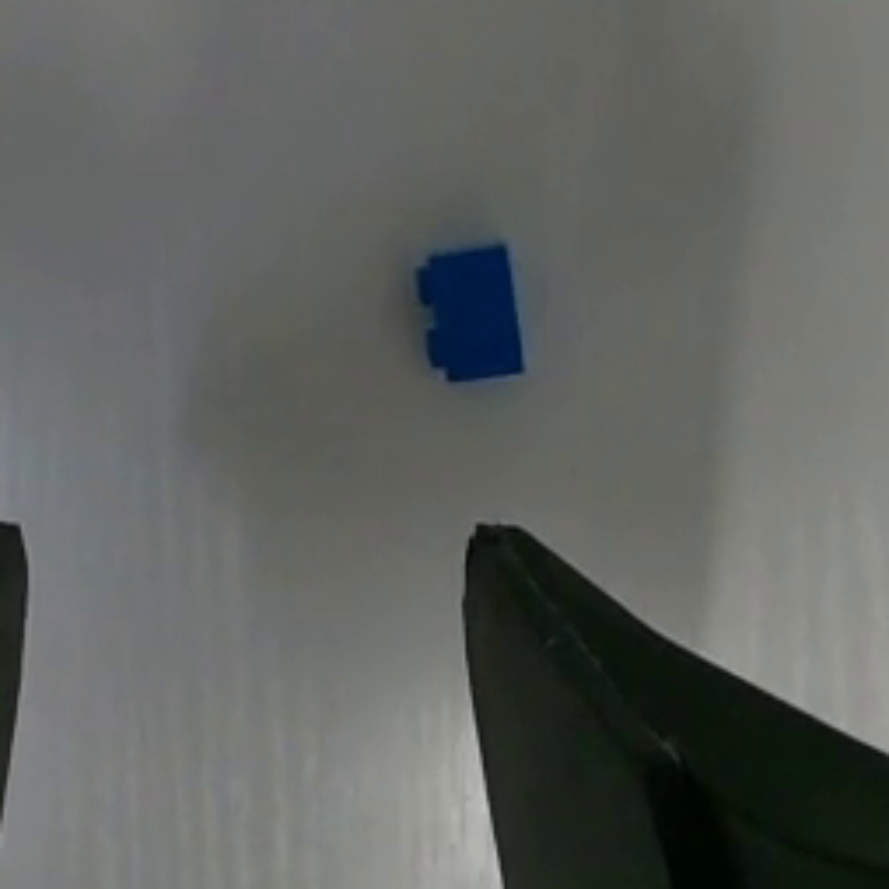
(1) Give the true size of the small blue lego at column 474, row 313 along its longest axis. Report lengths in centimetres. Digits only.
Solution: 1.7
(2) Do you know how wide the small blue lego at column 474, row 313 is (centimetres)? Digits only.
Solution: 1.1
